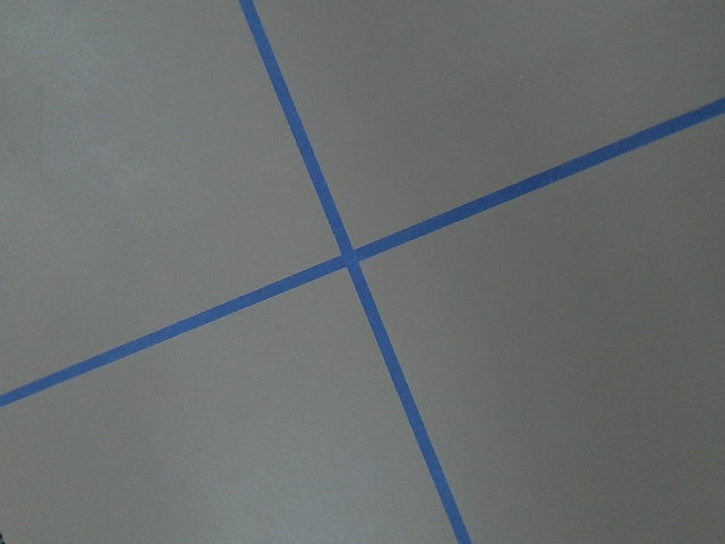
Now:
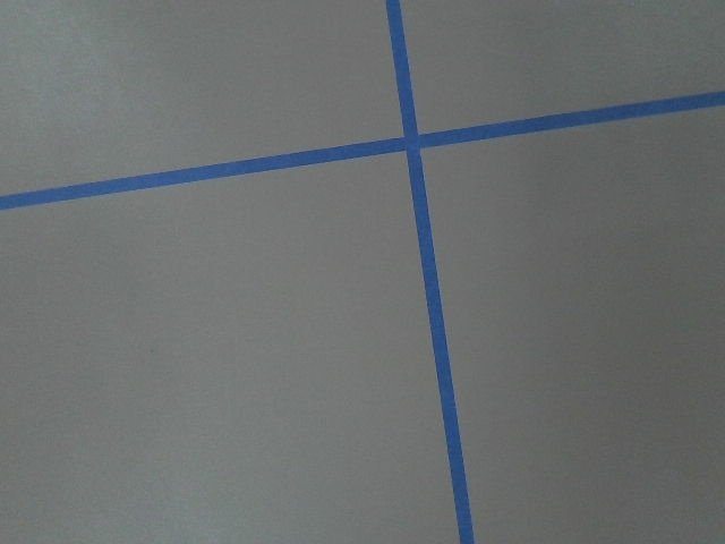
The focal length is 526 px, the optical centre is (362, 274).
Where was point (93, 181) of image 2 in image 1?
[93, 355]
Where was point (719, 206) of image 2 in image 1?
[655, 248]
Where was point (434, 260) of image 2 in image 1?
[396, 358]
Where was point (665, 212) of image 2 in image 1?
[601, 266]
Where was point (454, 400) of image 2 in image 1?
[446, 478]
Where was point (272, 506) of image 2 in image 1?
out of view
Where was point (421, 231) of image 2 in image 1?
[378, 335]
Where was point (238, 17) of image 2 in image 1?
[171, 185]
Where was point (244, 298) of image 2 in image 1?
[241, 427]
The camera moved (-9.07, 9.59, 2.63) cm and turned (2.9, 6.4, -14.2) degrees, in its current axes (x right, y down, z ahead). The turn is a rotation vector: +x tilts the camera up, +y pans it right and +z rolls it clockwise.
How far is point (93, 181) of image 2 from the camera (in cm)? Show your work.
Same point in image 1: (93, 355)
Lens distortion: small
Corrected for the turn = (93, 355) rotated by (-2.9, -6.4, 14.2) degrees = (-4, 307)
Disparity in y = 307 - 181 = 126 px
Pixels from centre = 307 - 274 = 33 px
Depth = (focal length · move down - pixels from centre · move ahead) / disparity = (526 · 9.59 - 33 · 2.63) / 126 = (5044.34 - 86.79) / 126 = 4957.55 / 126 = 39.3 cm
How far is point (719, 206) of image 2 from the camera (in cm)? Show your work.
Same point in image 1: (655, 248)
Lens distortion: small
Corrected for the turn = (655, 248) rotated by (-2.9, -6.4, 14.2) degrees = (578, 337)
Disparity in x = 578 - 719 = -141 px
Pixels from centre = 578 - 362 = 216 px
Depth = (focal length · move right - pixels from centre · move ahead) / disparity = (526 · (-9.07) - 216 · 2.63) / (-141) = (-4770.82 - 568.08) / (-141) = -5338.9 / (-141) = 37.9 cm
